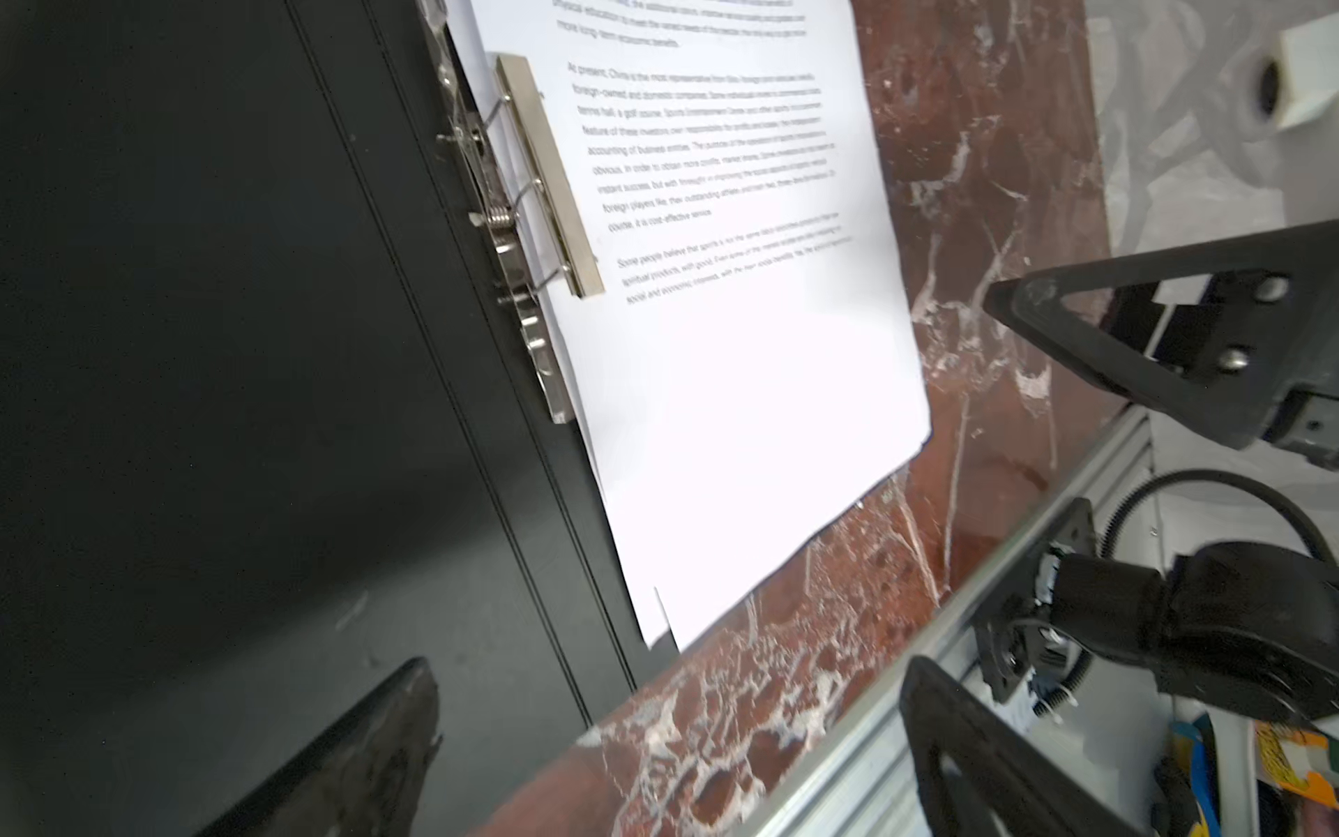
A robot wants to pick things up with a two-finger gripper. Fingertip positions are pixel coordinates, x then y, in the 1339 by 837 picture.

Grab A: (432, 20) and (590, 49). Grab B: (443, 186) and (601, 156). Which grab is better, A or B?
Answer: B

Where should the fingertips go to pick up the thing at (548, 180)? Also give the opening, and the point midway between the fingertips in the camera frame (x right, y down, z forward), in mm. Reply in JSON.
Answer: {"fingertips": [[471, 186], [585, 178]], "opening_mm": 41, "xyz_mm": [-46, -75, 161]}

